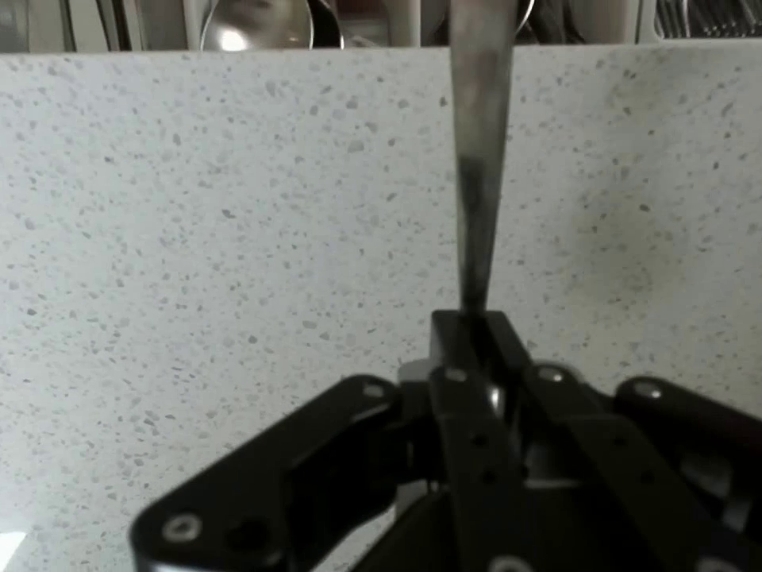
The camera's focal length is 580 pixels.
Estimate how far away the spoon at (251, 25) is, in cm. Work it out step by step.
Physical size ≈ 5.5 cm
Edge pixels: (205, 25), (312, 25)
Apparent size = 312 - 205 = 107 px
Depth = focal length · physical size / apparent size = 580 · 5.5 / 107 = 29.8 cm
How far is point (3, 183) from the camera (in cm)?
20.7
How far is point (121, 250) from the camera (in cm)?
21.8
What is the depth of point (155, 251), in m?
0.219
